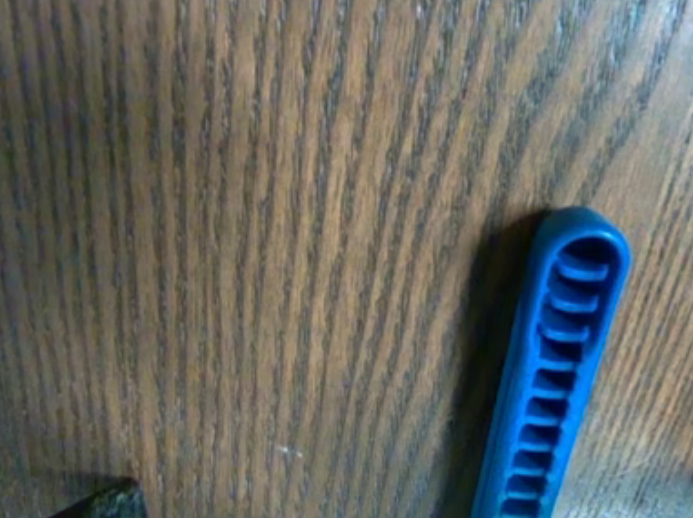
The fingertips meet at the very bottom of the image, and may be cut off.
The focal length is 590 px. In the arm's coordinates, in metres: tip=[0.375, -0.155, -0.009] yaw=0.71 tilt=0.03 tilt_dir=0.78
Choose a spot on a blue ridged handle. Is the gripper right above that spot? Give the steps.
Blue ridged handle: at (544, 409)
Going straight down, the gripper lands at: (427, 500)
Offset right in the picture ≈ 0.016 m
Offset up in the picture ≈ 0.025 m
Picture right, in the arm's axes = (cos(yaw), sin(yaw)) = (cos(0.71), sin(0.71)) = (0.758, 0.652)
Picture up, in the arm's axes = (-sin(yaw), cos(yaw)) = (-0.652, 0.758)
Move = offset right · picture right + offset up · picture up = 0.016 · (0.758, 0.652) + 0.025 · (-0.652, 0.758) = (-0.004, 0.029) m
Goal = tip + move = (0.375, -0.155) + (-0.004, 0.029) = (0.371, -0.126) m
Distance to move = √((-0.004)² + 0.029²) = 0.029 m
Lined up (within 0.02 m)? 0.029 ≥ 0.02, so no
